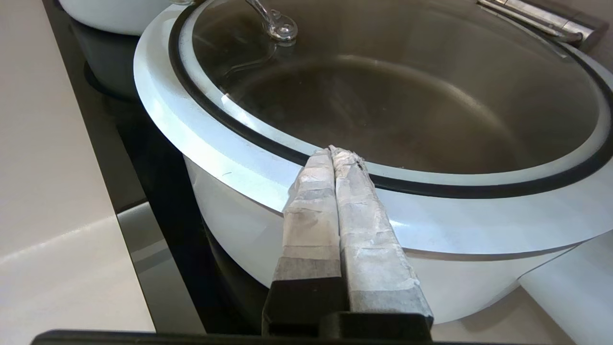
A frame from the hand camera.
The estimated depth of point (97, 152) from the camera is twenty-nine centimetres.
Between point (22, 140) and point (69, 245), the one closer to the camera is point (69, 245).
As far as I can tell, point (159, 284) is twenty-one centimetres from the camera.
In this image, the depth of point (219, 243) is roughly twenty-four centimetres.
Of point (78, 174) and point (25, 265), the one sitting further away is point (78, 174).
The actual distance between point (22, 140) and point (78, 174) is close to eight centimetres.
Taking depth into account, point (97, 152) and point (69, 245) are ten centimetres apart.
